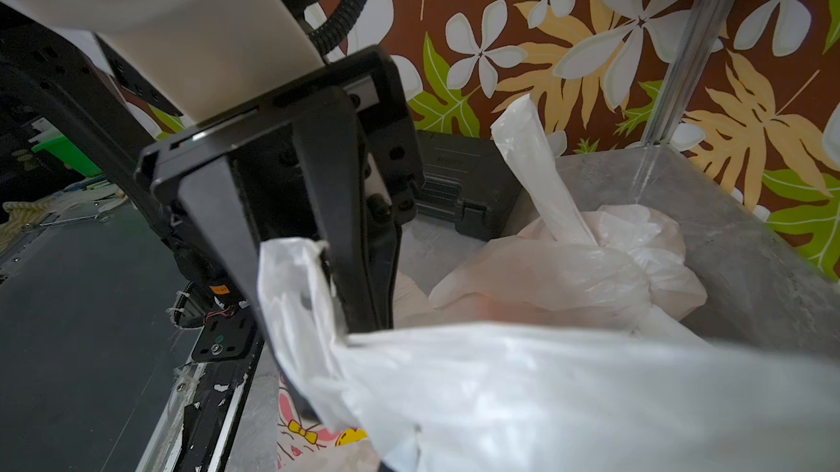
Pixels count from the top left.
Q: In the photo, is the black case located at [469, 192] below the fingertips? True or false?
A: false
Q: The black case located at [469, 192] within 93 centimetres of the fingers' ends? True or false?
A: true
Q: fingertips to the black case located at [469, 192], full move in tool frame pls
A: right 8.3 centimetres; down 6.7 centimetres; forward 40.2 centimetres
